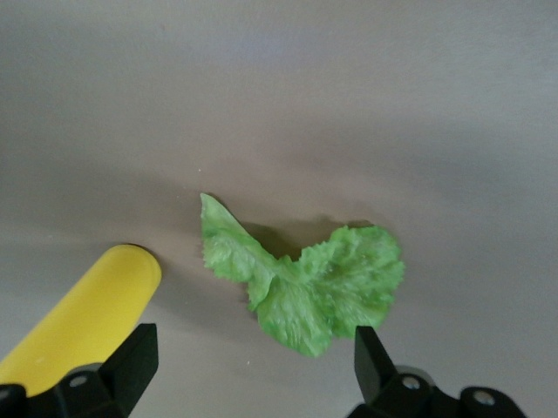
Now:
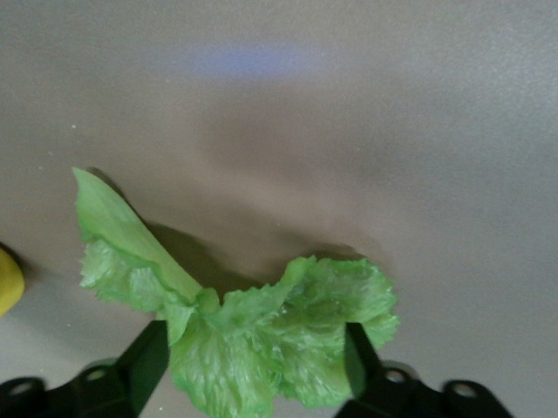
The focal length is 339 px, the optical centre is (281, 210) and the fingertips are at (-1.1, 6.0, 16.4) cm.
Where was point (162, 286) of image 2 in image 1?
[254, 261]
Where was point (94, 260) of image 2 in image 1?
[210, 250]
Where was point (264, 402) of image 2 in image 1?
[324, 336]
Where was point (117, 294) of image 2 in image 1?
[224, 271]
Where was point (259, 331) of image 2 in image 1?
[316, 285]
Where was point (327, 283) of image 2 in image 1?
[356, 244]
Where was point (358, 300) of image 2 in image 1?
[376, 251]
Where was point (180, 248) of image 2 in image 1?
[261, 236]
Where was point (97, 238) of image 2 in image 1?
[212, 235]
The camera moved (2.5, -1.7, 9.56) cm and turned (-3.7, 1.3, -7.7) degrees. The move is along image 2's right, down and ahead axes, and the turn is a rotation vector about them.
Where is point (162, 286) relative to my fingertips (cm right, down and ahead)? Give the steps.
In image 1: (254, 261)
Lens distortion: small
Without the rotation = (254, 261) rotated by (3.7, -1.3, 7.7) degrees = (241, 234)
Shift in x = 241 - 162 = 79 px
Pixels from centre = 241 - 281 = -40 px
Depth = (focal length * move right - pixels from centre * move ahead) / shift = (339 * 2.5 - (-40) * 9.56) / 79 = (847.5 - (-382.4)) / 79 = 1229.9 / 79 = 15.6 cm
Right of the camera = (x - centre x) * depth / focal length = (162 - 281) * 15.6 / 339 = -5.5 cm
Down from the camera = (y - centre y) * depth / focal length = (286 - 210) * 15.6 / 339 = 3.5 cm
From the fingertips = (right, down, depth) - fingertips = (-5.5, 3.5, 15.6) - (-1.1, 6.0, 16.4) = (-4.4, -2.5, -0.8) cm
If I closed now, would that point be between the fingertips? no
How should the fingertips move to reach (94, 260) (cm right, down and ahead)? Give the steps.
In image 1: (210, 250)
Lens distortion: small
Without the rotation = (210, 250) rotated by (3.7, -1.3, 7.7) degrees = (199, 218)
Shift in x = 199 - 94 = 105 px
Pixels from centre = 199 - 281 = -82 px
Depth = (focal length * move right - pixels from centre * move ahead) / shift = (339 * 2.5 - (-82) * 9.56) / 105 = (847.5 - (-783.92)) / 105 = 1631.42 / 105 = 15.5 cm
Right of the camera = (x - centre x) * depth / focal length = (94 - 281) * 15.5 / 339 = -8.6 cm
Down from the camera = (y - centre y) * depth / focal length = (260 - 210) * 15.5 / 339 = 2.3 cm
From the fingertips = (right, down, depth) - fingertips = (-8.6, 2.3, 15.5) - (-1.1, 6.0, 16.4) = (-7.5, -3.7, -0.9) cm
If I closed now, would that point be between the fingertips? no
